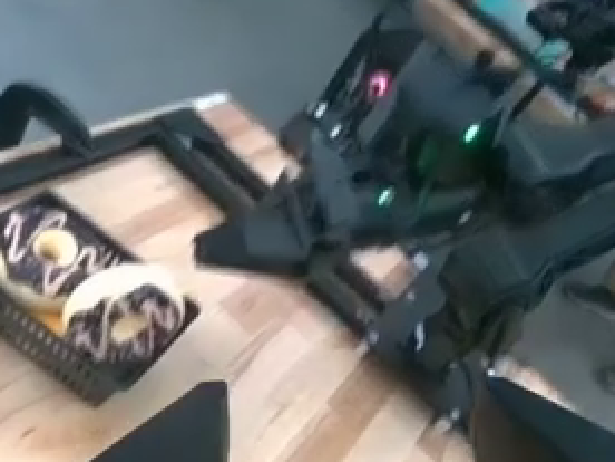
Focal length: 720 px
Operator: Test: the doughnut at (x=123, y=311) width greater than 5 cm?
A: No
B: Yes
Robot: B
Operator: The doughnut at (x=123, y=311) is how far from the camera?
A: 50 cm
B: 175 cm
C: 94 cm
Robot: A
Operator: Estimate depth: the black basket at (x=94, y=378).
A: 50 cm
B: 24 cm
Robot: A
